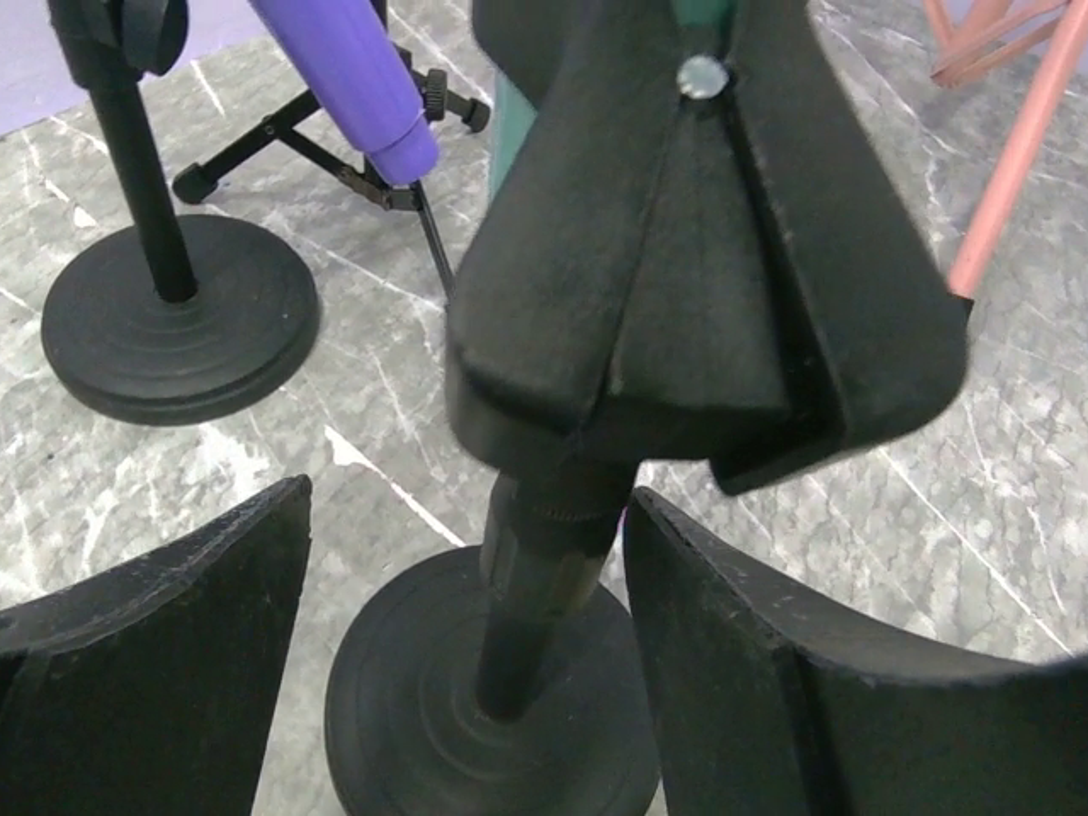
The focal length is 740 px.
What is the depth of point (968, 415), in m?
0.333
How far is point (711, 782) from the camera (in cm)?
8.9
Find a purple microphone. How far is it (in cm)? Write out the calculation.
Pixel: (330, 34)
Opposite edges: (318, 101), (393, 48)
Size in the image = sqrt((393 - 318)^2 + (101 - 48)^2) = 92 px
Physical size: about 3.0 cm
Distance = focal length * physical size / size in the image = 740 * 3.0 / 92 = 24.1 cm
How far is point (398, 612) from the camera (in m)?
0.245
